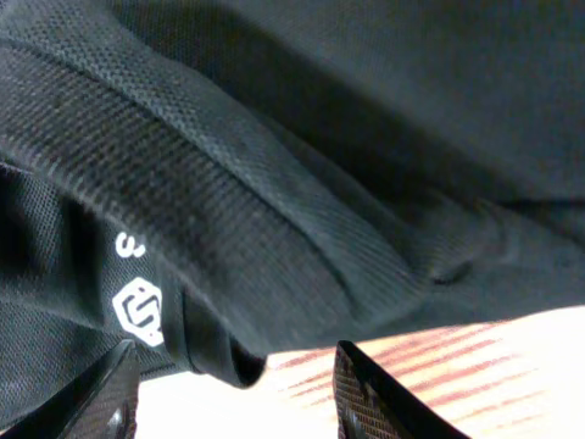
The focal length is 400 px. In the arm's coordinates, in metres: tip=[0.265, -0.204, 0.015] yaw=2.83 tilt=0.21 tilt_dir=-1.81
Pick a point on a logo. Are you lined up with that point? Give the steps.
Logo: at (137, 303)
Where the gripper would land: (235, 359)
Error right in the picture ≈ -0.026 m
Error up in the picture ≈ 0.008 m
Picture right, in the arm's axes = (cos(yaw), sin(yaw)) = (cos(2.83), sin(2.83)) = (-0.952, 0.307)
Picture up, in the arm's axes = (-sin(yaw), cos(yaw)) = (-0.307, -0.952)
Move = error right × picture right + error up × picture up = -0.026 × (-0.952, 0.307) + 0.008 × (-0.307, -0.952) = (0.022, -0.016) m
Target = tip + move = (0.265, -0.204) + (0.022, -0.016) = (0.287, -0.220) m
Distance to move = √(0.022² + (-0.016)²) = 0.027 m
Lined up (within 0.02 m)? 0.027 ≥ 0.02, so no
